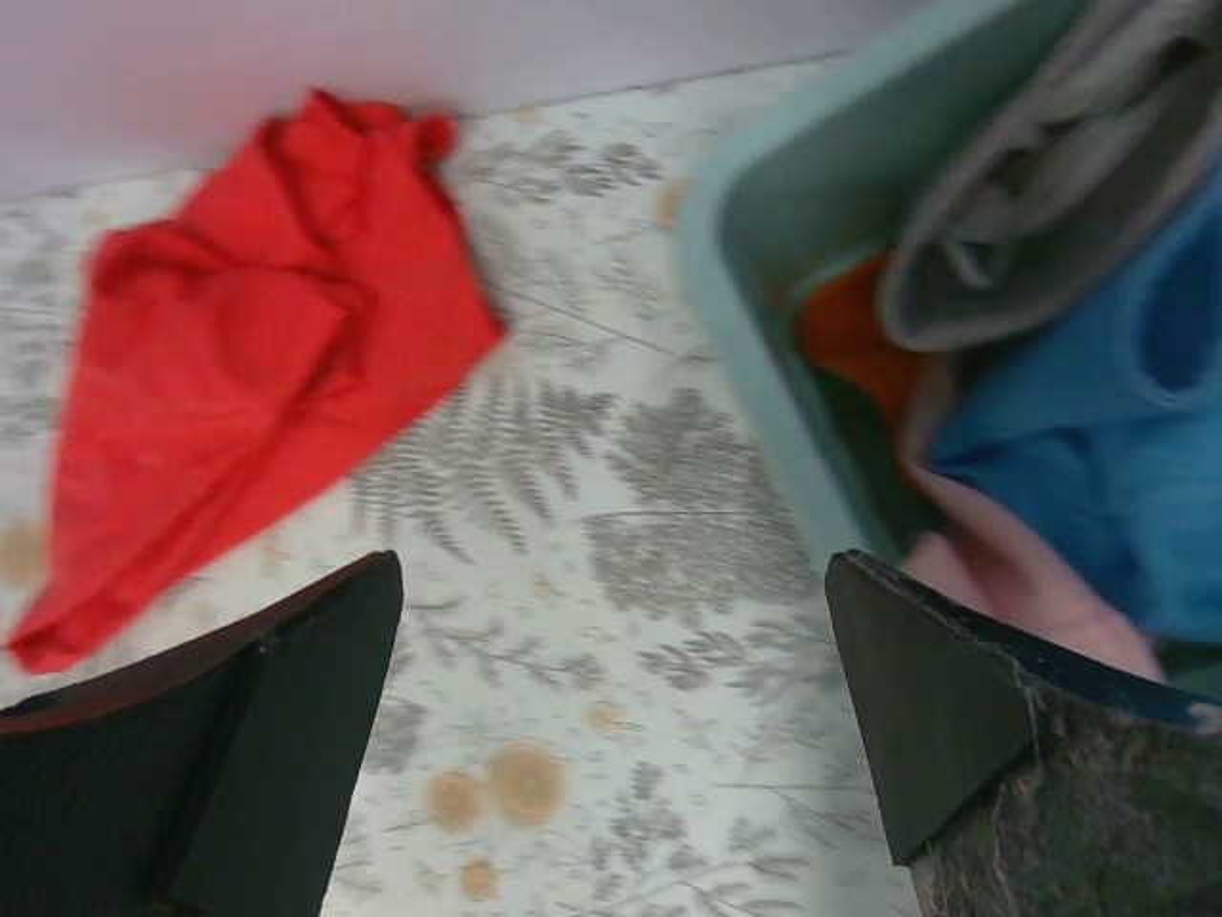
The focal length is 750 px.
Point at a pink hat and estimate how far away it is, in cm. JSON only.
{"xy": [993, 572], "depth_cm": 20.8}
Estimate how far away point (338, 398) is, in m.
0.38
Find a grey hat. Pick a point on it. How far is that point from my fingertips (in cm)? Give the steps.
Where the fingertips would meet: at (614, 560), depth ≈ 14.9 cm
Grey hat: at (1032, 211), depth ≈ 17.5 cm
Ahead = object depth - fingertip depth = 17.5 - 14.9 = 2.6 cm
Right of the fingertips ≈ 9.9 cm
Down from the fingertips ≈ -7.9 cm
Total distance = √(ahead² + right² + down²) = √(2.6² + 9.9² + (-7.9)²) = 12.9 cm
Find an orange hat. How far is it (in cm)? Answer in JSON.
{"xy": [841, 341], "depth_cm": 27.4}
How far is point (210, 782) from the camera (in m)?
0.08
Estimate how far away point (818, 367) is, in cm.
28.4
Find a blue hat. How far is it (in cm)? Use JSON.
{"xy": [1096, 402], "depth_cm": 17.2}
